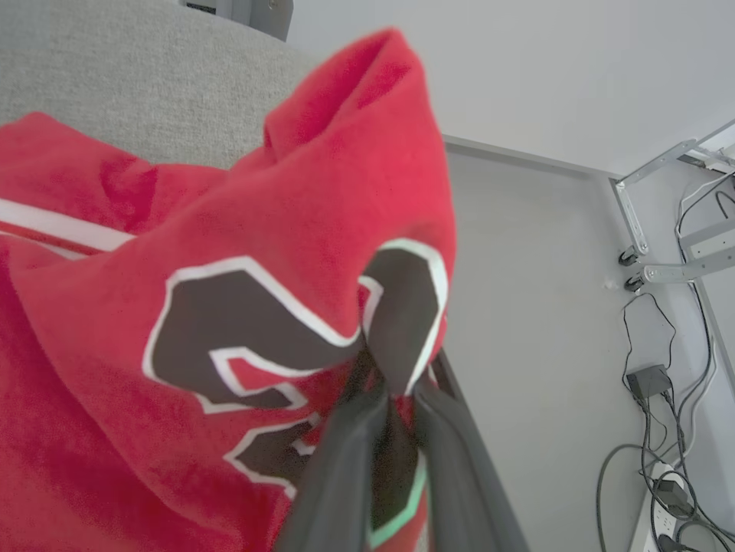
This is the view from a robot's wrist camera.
- please estimate depth for point x=454, y=68
A rough figure will do. Use a full sentence.
- The range from the camera to point x=454, y=68 is 590 millimetres.
- Point x=236, y=146 to point x=517, y=52, how far? A rough figure will do. Use a full sentence.
- From point x=236, y=146 to point x=517, y=52 it is 547 millimetres.
- Estimate the distance from the camera to point x=109, y=62. A rough figure will do. Use a full sentence.
- The depth of point x=109, y=62 is 224 millimetres.
